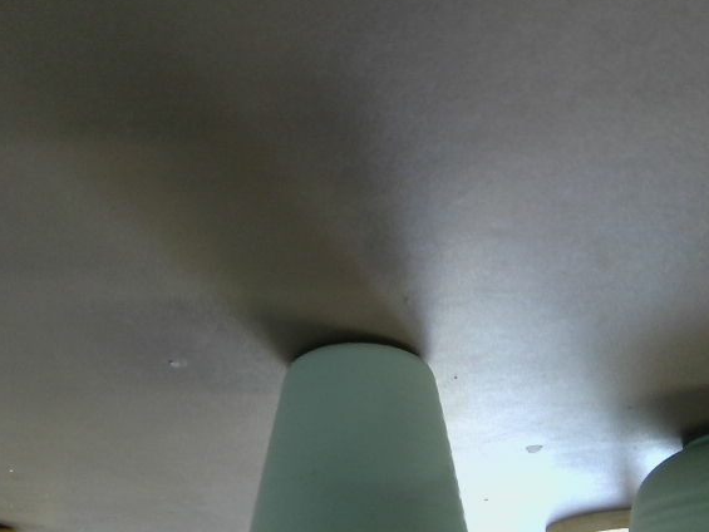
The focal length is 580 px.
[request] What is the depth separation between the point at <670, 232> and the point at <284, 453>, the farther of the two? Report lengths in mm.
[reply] 29
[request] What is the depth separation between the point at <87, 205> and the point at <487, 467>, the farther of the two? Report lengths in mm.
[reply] 184
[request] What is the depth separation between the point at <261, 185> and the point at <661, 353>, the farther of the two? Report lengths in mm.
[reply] 71
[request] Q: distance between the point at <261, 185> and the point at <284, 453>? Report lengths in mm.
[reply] 91
